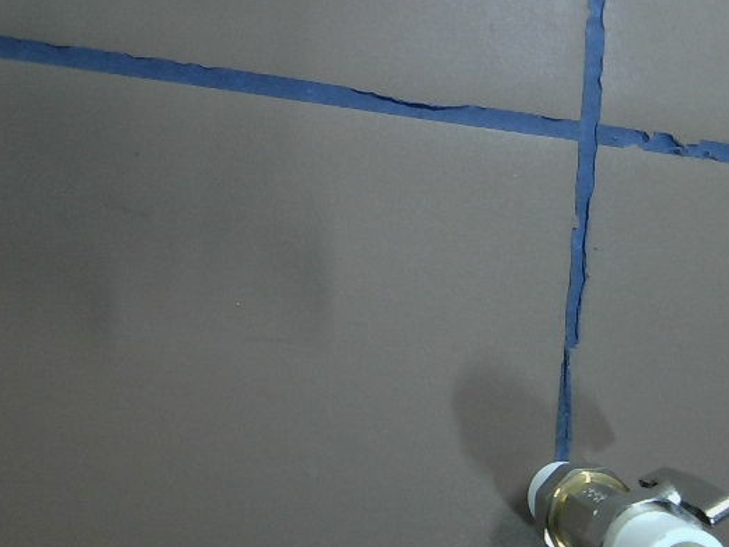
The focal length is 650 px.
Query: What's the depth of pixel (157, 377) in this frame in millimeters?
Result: 285
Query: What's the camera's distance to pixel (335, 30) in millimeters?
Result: 303
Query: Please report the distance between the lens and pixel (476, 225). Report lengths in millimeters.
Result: 303
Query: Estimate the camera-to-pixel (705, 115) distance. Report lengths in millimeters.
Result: 318
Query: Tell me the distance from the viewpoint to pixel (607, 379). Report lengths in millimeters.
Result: 304
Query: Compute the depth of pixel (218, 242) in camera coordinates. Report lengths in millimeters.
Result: 291
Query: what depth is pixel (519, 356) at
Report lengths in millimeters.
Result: 301
